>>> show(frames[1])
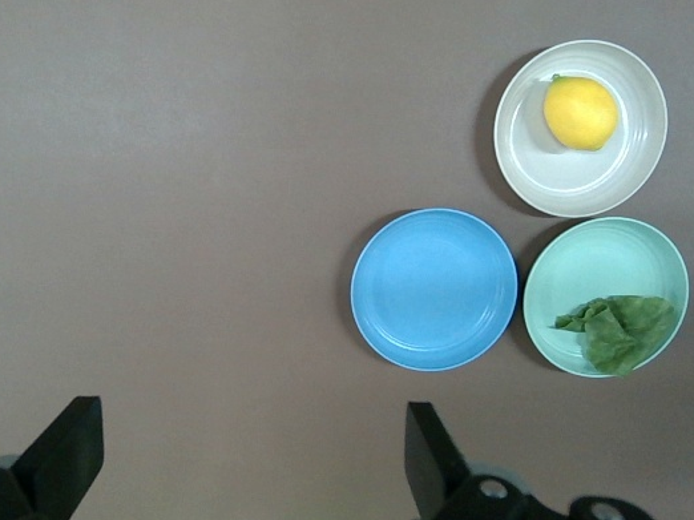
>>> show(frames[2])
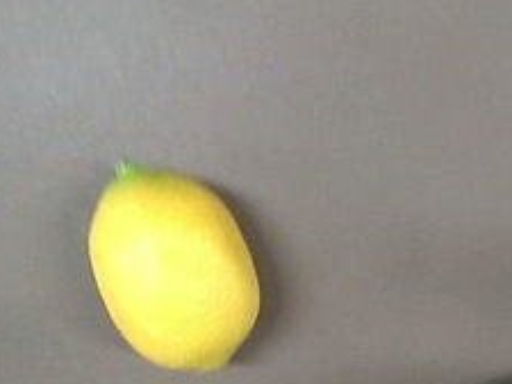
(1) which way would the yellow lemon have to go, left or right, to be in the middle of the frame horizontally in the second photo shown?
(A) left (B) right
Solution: B
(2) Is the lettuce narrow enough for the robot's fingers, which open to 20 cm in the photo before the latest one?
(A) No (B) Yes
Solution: B
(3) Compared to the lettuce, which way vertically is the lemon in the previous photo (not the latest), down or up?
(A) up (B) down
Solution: A
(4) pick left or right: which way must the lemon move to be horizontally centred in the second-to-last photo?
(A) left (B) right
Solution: A
